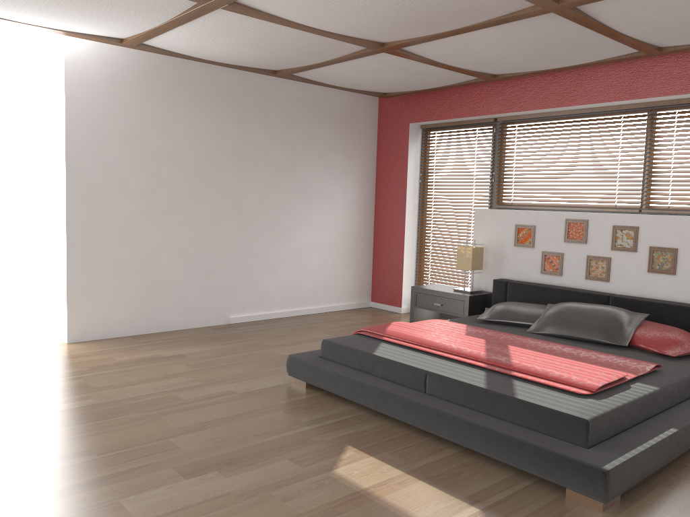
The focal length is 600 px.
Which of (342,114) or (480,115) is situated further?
(342,114)

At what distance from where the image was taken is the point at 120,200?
5033 millimetres

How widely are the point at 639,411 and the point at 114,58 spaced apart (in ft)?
14.9

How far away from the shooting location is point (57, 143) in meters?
4.86

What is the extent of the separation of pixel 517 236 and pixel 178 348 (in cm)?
311

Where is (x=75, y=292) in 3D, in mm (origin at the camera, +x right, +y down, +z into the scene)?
(-2195, 277, 4860)

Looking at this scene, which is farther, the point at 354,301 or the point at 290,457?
the point at 354,301

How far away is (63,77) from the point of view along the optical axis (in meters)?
4.68

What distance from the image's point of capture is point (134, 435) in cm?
304

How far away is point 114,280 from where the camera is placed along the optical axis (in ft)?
16.6

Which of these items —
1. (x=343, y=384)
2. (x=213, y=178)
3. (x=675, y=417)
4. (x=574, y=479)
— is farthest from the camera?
(x=213, y=178)

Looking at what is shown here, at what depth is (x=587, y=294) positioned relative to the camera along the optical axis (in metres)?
4.76

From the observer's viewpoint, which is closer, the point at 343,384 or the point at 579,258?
the point at 343,384

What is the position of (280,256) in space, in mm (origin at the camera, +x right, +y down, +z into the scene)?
(-664, -24, 6163)

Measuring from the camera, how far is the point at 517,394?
292 centimetres

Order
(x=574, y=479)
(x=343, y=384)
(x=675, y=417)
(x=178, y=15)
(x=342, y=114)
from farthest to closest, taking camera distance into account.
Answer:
(x=342, y=114) → (x=178, y=15) → (x=343, y=384) → (x=675, y=417) → (x=574, y=479)

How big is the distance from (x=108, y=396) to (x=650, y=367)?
316 centimetres

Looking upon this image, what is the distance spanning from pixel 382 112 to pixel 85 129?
3.29 meters

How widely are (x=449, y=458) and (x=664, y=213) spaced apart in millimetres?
3073

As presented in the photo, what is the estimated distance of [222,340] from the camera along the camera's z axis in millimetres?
5143

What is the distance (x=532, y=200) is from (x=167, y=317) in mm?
3541

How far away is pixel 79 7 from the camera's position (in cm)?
357

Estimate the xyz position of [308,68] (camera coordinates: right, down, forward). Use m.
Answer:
(-0.32, -1.65, 5.16)
